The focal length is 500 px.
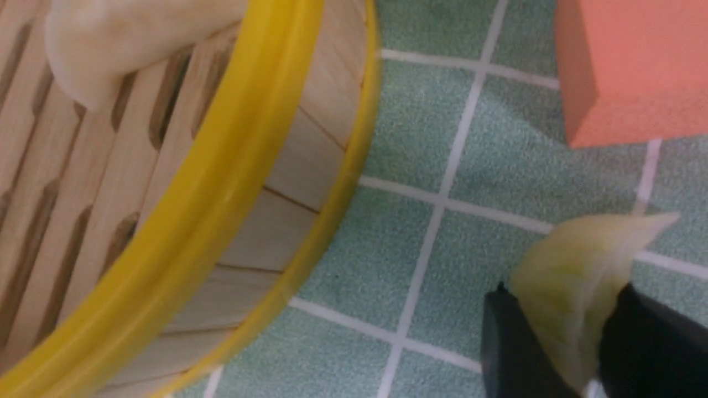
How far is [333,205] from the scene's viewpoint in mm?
143

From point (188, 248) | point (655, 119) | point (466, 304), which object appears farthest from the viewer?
point (466, 304)

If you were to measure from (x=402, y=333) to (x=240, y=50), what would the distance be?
89 millimetres

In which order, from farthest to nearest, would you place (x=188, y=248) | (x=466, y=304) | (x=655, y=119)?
(x=466, y=304), (x=655, y=119), (x=188, y=248)

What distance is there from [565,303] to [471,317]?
0.026m

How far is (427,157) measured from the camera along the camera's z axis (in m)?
0.150

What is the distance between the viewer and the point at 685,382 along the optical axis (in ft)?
0.263

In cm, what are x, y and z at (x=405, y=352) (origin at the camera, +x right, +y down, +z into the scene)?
(1.2, 4.1, 14.3)

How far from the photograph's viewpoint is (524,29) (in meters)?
0.150

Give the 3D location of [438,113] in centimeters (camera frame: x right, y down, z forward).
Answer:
(2.2, -2.9, 15.2)

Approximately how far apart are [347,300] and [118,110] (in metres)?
0.088

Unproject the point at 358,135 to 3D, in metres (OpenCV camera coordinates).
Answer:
(-0.002, -0.021, 0.144)

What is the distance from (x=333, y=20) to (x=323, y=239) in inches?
2.38

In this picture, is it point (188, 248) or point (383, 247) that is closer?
point (188, 248)

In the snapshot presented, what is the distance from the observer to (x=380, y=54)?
6.17 inches

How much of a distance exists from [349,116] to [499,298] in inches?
2.48

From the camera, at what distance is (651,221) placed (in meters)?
0.132

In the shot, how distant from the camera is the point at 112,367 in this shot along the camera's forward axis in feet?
0.300

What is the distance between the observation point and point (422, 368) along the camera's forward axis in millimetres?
141

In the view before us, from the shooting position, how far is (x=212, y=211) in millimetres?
91

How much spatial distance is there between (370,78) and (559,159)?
5.8 centimetres

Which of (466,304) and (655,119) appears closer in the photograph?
(655,119)

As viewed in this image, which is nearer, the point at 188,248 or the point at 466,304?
the point at 188,248
